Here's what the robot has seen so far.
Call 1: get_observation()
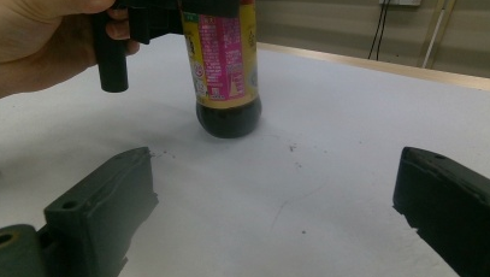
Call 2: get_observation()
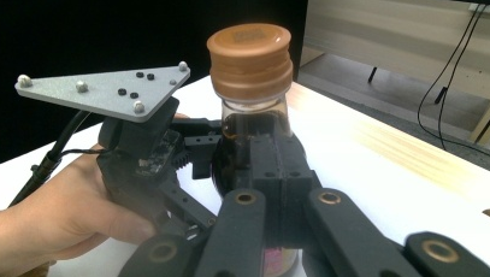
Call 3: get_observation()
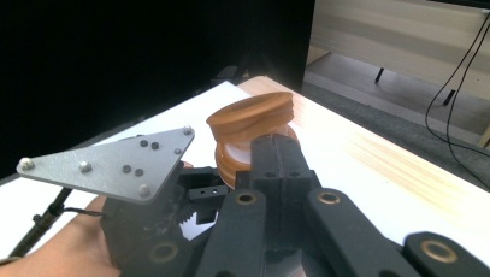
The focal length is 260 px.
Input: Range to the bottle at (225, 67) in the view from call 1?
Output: Depth: 210 millimetres.
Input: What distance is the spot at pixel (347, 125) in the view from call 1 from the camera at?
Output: 265 millimetres, roughly.
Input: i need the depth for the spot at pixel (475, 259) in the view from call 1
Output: Estimated at 64 millimetres.
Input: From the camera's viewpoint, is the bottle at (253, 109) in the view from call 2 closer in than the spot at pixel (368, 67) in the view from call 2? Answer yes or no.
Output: yes
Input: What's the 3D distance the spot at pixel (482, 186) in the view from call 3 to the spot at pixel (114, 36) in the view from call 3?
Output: It comes to 1541 millimetres.
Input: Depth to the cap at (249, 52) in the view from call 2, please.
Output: Maybe 110 millimetres.
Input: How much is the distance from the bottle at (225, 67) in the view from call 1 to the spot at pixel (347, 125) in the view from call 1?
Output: Approximately 139 millimetres.
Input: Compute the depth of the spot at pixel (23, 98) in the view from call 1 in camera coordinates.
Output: 368 millimetres.
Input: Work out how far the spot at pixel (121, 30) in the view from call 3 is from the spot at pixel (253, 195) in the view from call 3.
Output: It's about 871 millimetres.
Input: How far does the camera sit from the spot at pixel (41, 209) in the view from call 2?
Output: 174 millimetres, roughly.
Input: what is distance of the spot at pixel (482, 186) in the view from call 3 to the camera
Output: 1109 millimetres, roughly.
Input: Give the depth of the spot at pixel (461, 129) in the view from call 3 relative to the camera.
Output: Close to 1331 millimetres.
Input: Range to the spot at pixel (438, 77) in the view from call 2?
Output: 1208 millimetres, roughly.
